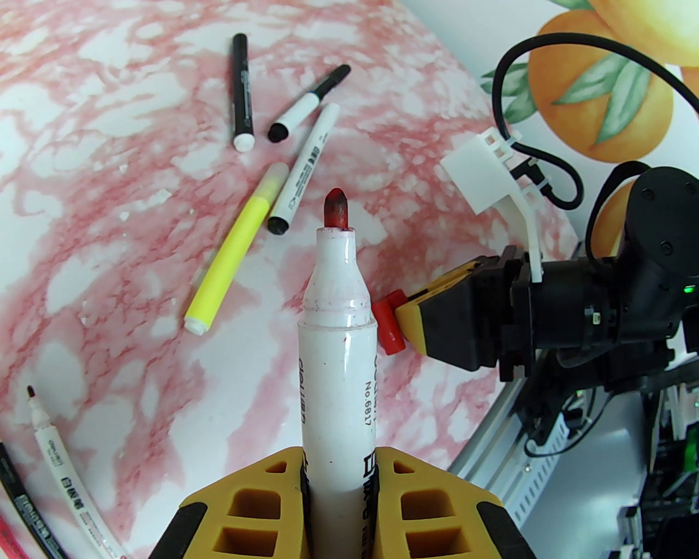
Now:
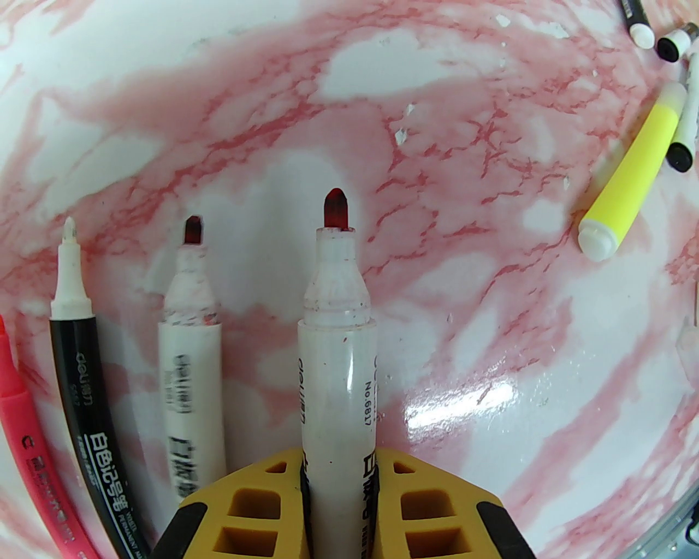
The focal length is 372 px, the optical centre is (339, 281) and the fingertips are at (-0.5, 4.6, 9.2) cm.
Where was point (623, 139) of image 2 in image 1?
[217, 246]
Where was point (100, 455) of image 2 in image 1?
[26, 506]
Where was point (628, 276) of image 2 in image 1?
[242, 329]
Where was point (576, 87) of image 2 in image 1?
[175, 233]
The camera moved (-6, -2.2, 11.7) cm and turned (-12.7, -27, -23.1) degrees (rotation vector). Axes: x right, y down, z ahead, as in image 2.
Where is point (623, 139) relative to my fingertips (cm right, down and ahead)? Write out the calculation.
Same point in image 1: (217, 246)
Lens distortion: too large to triangulate
Depth by eye ≈ 10.3 cm
Right of the camera ≈ 11.3 cm
Down from the camera ≈ -5.6 cm
From the fingertips = (right, down, depth) - fingertips = (11.3, -5.6, 10.3) - (-0.5, 4.6, 9.2) = (11.8, -10.2, 1.1) cm
Between the fingers? no
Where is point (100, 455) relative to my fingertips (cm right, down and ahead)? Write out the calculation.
Same point in image 1: (26, 506)
Lens distortion: too large to triangulate
Depth by eye ≈ 7.5 cm
Right of the camera ≈ -6.6 cm
Down from the camera ≈ 4.8 cm
From the fingertips = (right, down, depth) - fingertips = (-6.6, 4.8, 7.5) - (-0.5, 4.6, 9.2) = (-6.1, 0.2, -1.7) cm
Between the fingers? no
